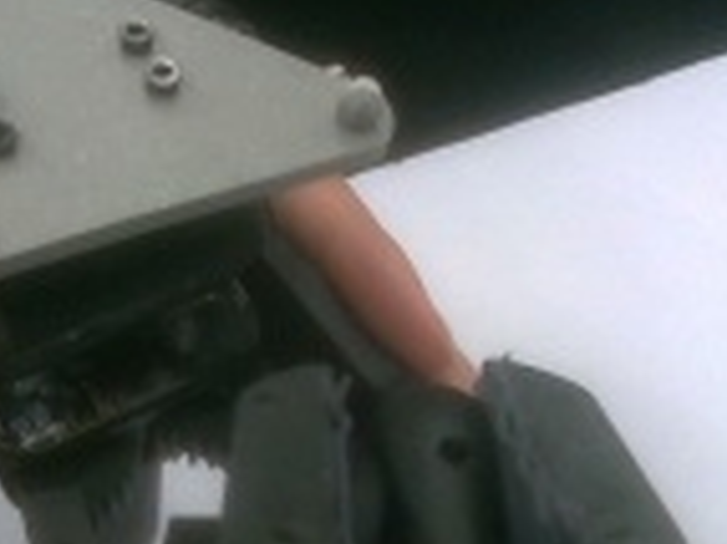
Looking at this photo, what's the depth of the spot at pixel column 7, row 12?
5.6 inches
Looking at this photo, what's the depth of the spot at pixel column 58, row 22?
5.6 inches
Looking at this photo, what's the depth of the spot at pixel column 68, row 495?
6.7 inches
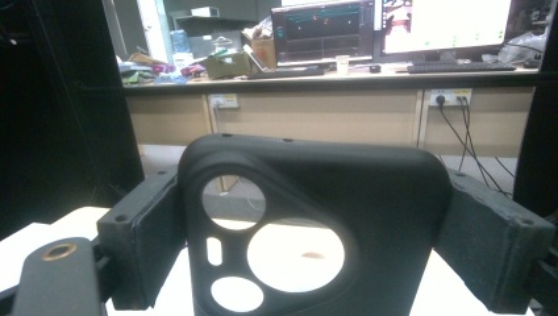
Looking at this photo, what's the depth of the spot at pixel column 275, row 54?
73.3 inches
Looking at this photo, what's the depth of the spot at pixel column 525, row 111?
51.4 inches
Looking at this photo, what's the depth of the spot at pixel column 16, row 23?
45.9 inches
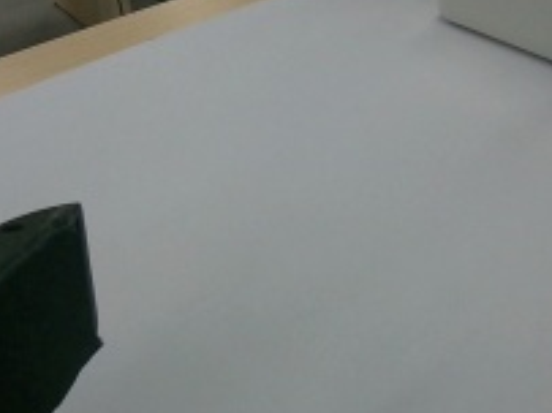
Looking at this photo, what's the depth of the spot at pixel column 6, row 50?
73.2 inches
Looking at this photo, what's the depth of the spot at pixel column 58, row 112?
14.2 inches
Looking at this photo, what's the depth of the spot at pixel column 110, row 69?
15.7 inches
